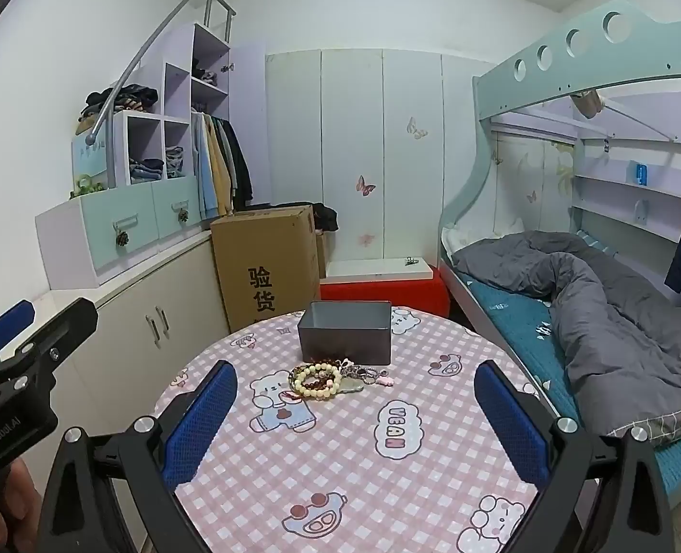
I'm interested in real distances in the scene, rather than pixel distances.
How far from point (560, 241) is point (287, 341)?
5.514 ft

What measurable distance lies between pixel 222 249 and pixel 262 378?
98.7 cm

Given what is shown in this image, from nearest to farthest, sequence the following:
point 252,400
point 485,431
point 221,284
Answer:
point 485,431
point 252,400
point 221,284

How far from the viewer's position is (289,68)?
157.9 centimetres

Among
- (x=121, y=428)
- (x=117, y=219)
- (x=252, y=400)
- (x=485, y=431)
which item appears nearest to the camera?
(x=485, y=431)

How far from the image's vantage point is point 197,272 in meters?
1.183

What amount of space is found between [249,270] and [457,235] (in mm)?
1293

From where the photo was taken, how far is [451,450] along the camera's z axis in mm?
280

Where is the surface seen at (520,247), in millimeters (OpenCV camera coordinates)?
(1030, -172, 1476)

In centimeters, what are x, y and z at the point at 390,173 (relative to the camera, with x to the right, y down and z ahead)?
(31.6, -66.1, 181.1)

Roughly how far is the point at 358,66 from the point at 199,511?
2.108 m

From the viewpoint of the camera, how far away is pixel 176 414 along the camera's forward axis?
73 millimetres

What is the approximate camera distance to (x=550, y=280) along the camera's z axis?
1.083 metres

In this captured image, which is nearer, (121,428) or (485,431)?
(485,431)

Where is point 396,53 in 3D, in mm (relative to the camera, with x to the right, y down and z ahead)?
(343, -1459, 1514)

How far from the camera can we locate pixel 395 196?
186.1 centimetres

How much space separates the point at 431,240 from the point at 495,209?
20.34 inches

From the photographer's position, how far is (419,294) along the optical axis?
1696 mm

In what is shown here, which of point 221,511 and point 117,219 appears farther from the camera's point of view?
point 117,219

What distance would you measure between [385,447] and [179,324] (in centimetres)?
98.7

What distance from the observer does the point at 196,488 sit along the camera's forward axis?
239mm

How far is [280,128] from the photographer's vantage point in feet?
5.674

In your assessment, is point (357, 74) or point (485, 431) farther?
point (357, 74)
